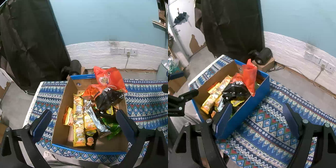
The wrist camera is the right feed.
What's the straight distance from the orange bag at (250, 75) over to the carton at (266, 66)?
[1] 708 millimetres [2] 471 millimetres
[1] 708 millimetres
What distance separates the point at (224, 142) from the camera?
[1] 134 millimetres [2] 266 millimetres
[2] 266 millimetres
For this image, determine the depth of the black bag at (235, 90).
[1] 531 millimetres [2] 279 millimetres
[2] 279 millimetres
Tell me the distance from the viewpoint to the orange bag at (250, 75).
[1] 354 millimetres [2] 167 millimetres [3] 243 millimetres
[3] 243 millimetres
